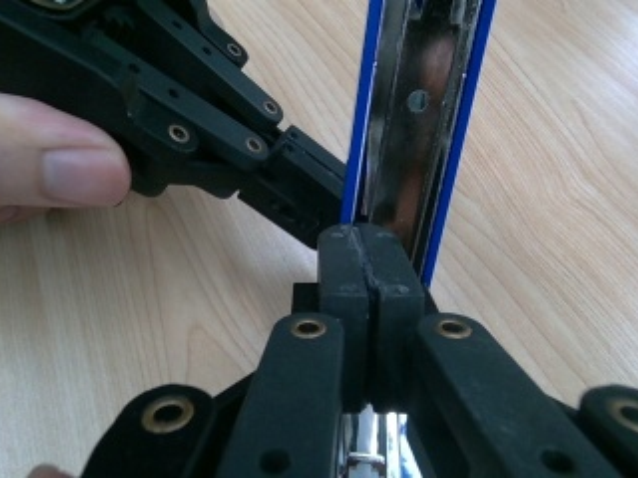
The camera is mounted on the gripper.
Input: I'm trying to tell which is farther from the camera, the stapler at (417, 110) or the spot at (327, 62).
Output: the spot at (327, 62)
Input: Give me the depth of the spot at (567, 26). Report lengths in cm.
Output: approximately 27 cm
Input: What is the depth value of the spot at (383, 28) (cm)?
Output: approximately 8 cm
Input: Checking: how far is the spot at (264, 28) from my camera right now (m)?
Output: approximately 0.25 m
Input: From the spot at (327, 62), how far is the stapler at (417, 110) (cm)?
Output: approximately 16 cm
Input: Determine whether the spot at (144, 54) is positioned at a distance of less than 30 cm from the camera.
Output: yep
